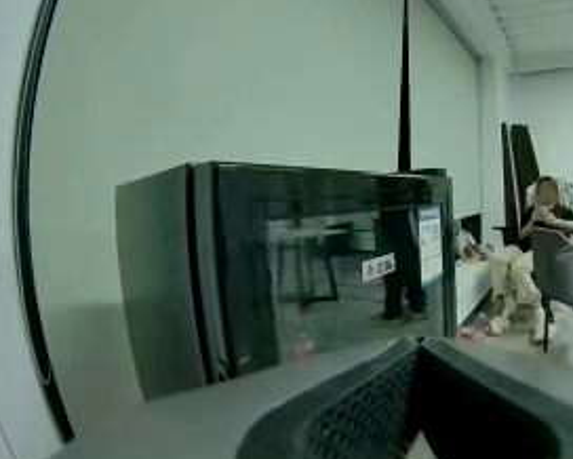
| the fridge at column 302, row 268 or the spot at pixel column 270, row 83 in front | The fridge at column 302, row 268 |
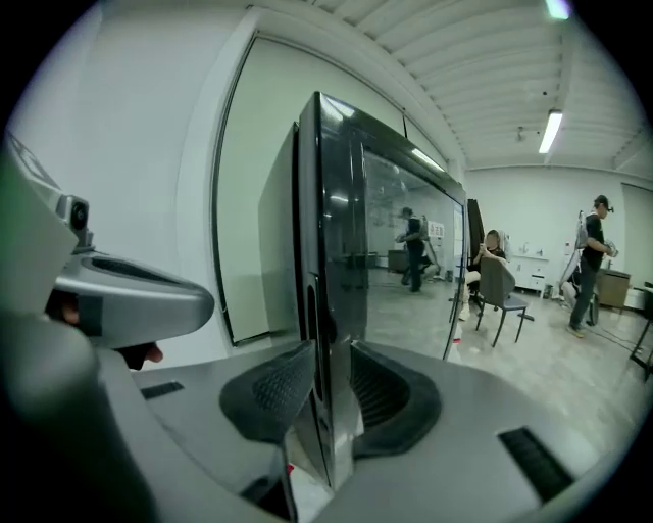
| the spot at pixel column 283, row 140 or the spot at pixel column 432, row 146 in front | The spot at pixel column 283, row 140 |
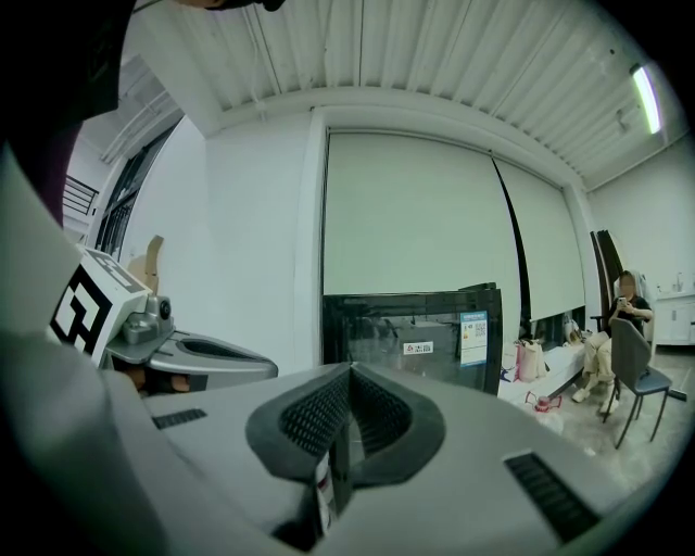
| the spot at pixel column 251, row 194 or the spot at pixel column 445, row 234 in front | The spot at pixel column 251, row 194 |
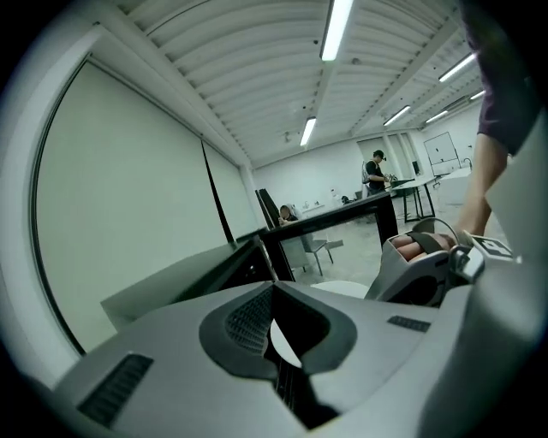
| the spot at pixel column 336, row 172 or the spot at pixel column 273, row 126 in front | The spot at pixel column 273, row 126 |
